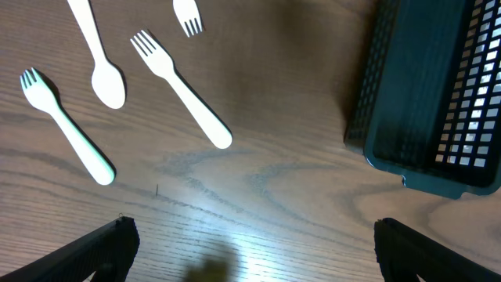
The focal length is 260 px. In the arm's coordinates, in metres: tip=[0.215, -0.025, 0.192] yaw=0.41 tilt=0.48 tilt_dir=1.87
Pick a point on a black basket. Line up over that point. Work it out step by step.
Black basket: pixel (423, 129)
Spot straight below the gripper: (241, 173)
Error right in the image ≈ 0.217 m
Error up in the image ≈ 0.054 m
Image right, in the arm's axes = (cos(yaw), sin(yaw)) = (cos(0.41), sin(0.41)) = (0.917, 0.399)
Image up, in the arm's axes = (-sin(yaw), cos(yaw)) = (-0.399, 0.917)
Move = error right × image right + error up × image up = 0.217 × (0.917, 0.399) + 0.054 × (-0.399, 0.917) = (0.177, 0.136) m
Goal = tip + move = (0.215, -0.025) + (0.177, 0.136) = (0.392, 0.111) m
Length of the move = √(0.177² + 0.136²) = 0.223 m
Lined up already (within 0.02 m)? 0.223 ≥ 0.02, so no
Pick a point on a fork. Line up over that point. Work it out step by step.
Fork: pixel (157, 59)
Spot straight below the gripper: (241, 173)
Error right in the image ≈ -0.098 m
Error up in the image ≈ 0.131 m
Image right, in the arm's axes = (cos(yaw), sin(yaw)) = (cos(0.41), sin(0.41)) = (0.917, 0.399)
Image up, in the arm's axes = (-sin(yaw), cos(yaw)) = (-0.399, 0.917)
Move = error right × image right + error up × image up = -0.098 × (0.917, 0.399) + 0.131 × (-0.399, 0.917) = (-0.142, 0.081) m
Goal = tip + move = (0.215, -0.025) + (-0.142, 0.081) = (0.073, 0.056) m
Length of the move = √((-0.142)² + 0.081²) = 0.163 m
Lined up already (within 0.02 m)? 0.163 ≥ 0.02, so no
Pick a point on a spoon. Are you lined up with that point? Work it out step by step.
Spoon: pixel (108, 86)
Spot straight below the gripper: (241, 173)
Error right in the image ≈ -0.154 m
Error up in the image ≈ 0.098 m
Image right, in the arm's axes = (cos(yaw), sin(yaw)) = (cos(0.41), sin(0.41)) = (0.917, 0.399)
Image up, in the arm's axes = (-sin(yaw), cos(yaw)) = (-0.399, 0.917)
Move = error right × image right + error up × image up = -0.154 × (0.917, 0.399) + 0.098 × (-0.399, 0.917) = (-0.180, 0.028) m
Goal = tip + move = (0.215, -0.025) + (-0.180, 0.028) = (0.035, 0.003) m
Length of the move = √((-0.180)² + 0.028²) = 0.182 m
Lined up (within 0.02 m)? 0.182 ≥ 0.02, so no
